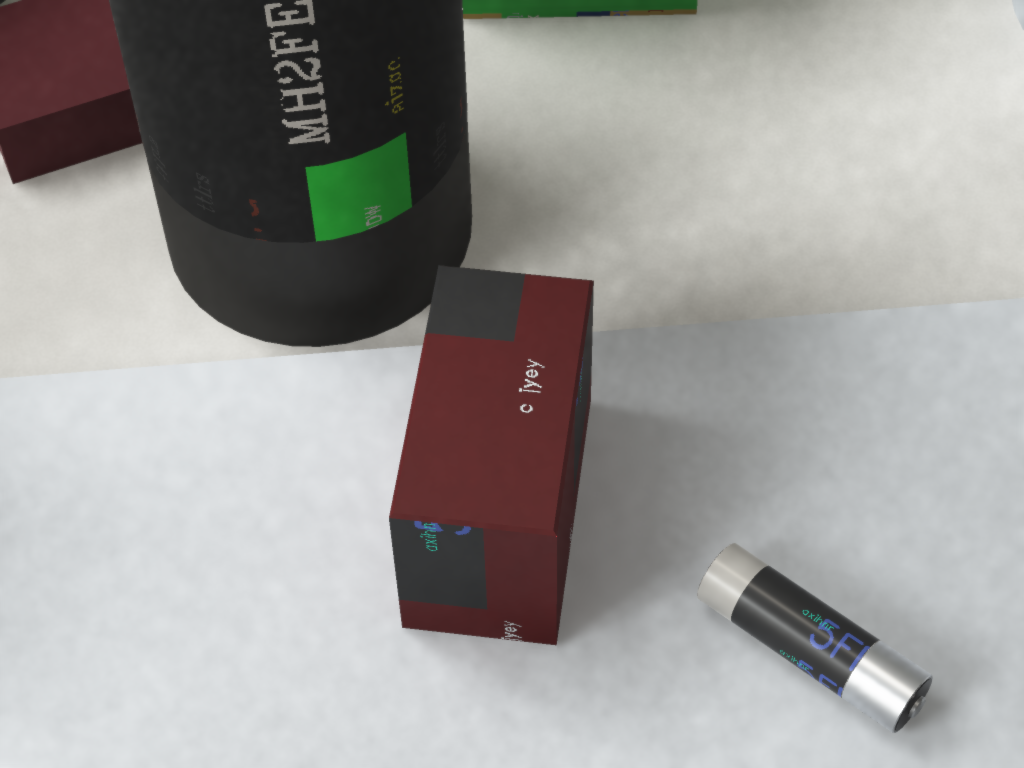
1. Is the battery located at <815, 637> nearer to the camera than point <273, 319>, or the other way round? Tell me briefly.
Looks like the battery located at <815, 637>.
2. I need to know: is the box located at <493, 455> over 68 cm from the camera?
no
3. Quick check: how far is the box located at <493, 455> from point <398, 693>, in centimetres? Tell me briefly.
Around 5.9 cm, point to point.
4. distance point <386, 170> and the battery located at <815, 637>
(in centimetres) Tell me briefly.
I get 13.7 cm.
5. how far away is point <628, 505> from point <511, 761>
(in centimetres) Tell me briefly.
They're about 6.6 cm apart.
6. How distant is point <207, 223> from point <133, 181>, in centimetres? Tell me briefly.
Close to 6.7 cm.
